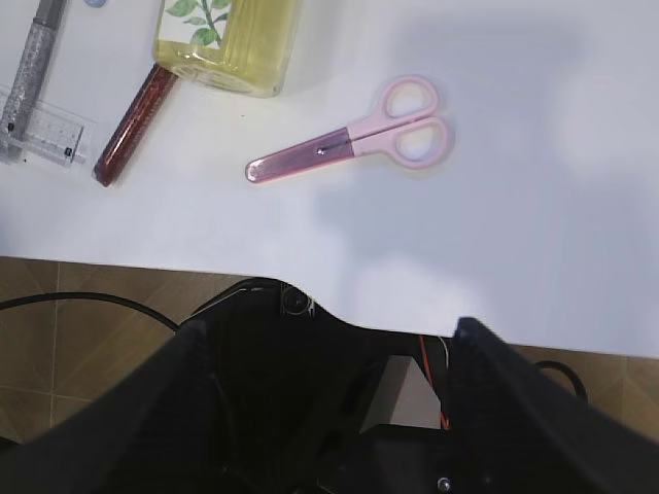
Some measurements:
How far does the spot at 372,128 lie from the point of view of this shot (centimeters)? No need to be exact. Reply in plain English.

From the lens, the spot at 372,128 is about 29 cm away.

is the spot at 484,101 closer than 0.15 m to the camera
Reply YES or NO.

NO.

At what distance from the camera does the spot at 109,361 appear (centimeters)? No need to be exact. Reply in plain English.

The z-distance from the camera to the spot at 109,361 is 123 cm.

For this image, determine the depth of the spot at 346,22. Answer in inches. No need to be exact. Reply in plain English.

The distance between the lens and the spot at 346,22 is 12 in.

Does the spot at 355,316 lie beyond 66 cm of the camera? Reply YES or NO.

NO.

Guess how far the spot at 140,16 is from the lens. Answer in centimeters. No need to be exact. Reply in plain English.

The spot at 140,16 has a depth from the camera of 34 cm.

